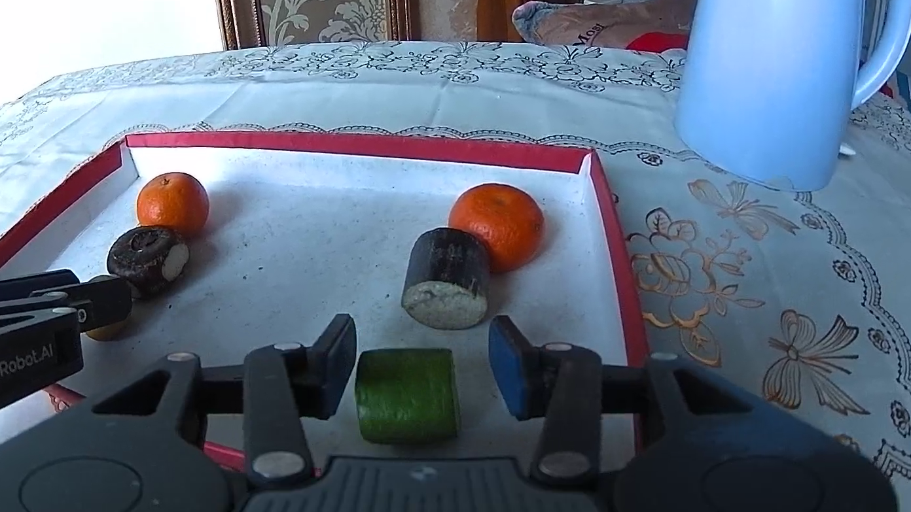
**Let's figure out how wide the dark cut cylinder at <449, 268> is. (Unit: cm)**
The dark cut cylinder at <449, 268>: about 3.2 cm.

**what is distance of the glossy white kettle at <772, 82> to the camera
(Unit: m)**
About 0.260 m from the camera.

